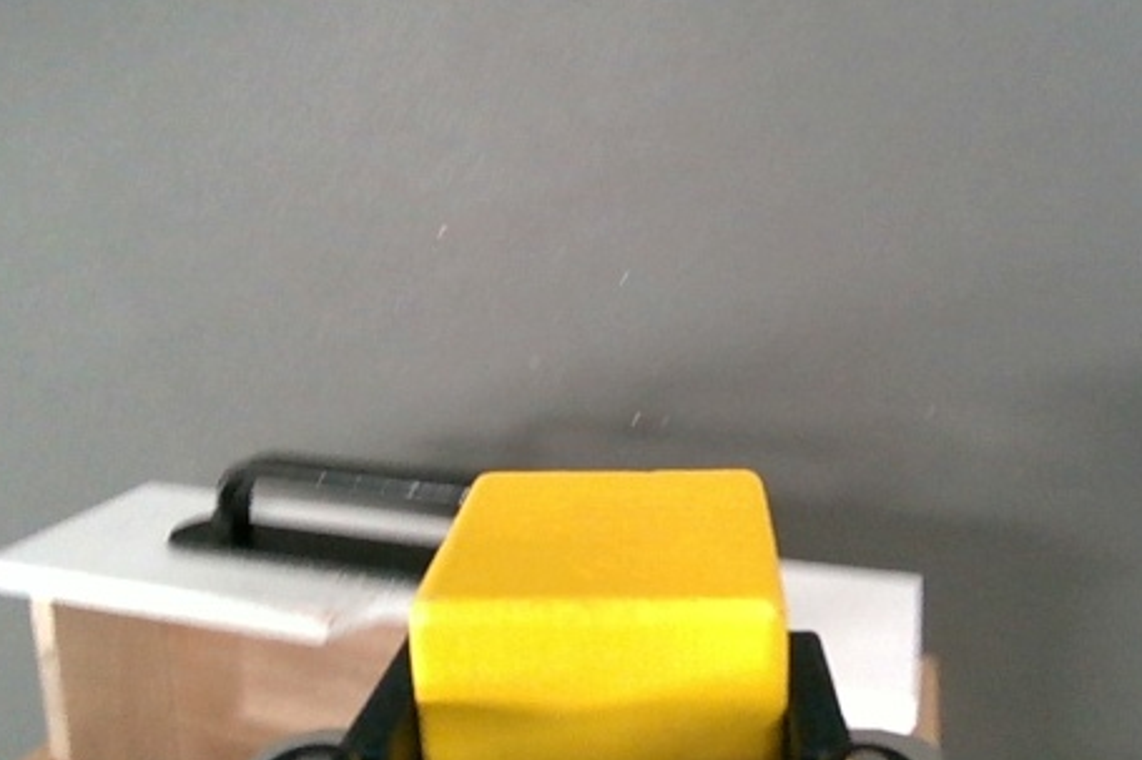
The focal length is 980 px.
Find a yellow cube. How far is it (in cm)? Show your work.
Position in the image: (601, 688)
Edge pixels: (415, 694), (786, 694)
Size in pixels = 786 - 415 = 371 px
True size ~ 4.9 cm
Distance = focal length * true size / size in pixels = 980 * 4.9 / 371 = 12.9 cm
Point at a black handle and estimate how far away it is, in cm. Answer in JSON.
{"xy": [350, 492], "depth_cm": 35.8}
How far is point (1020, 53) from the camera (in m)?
0.385
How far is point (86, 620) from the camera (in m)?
0.360
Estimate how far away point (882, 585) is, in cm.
32.2
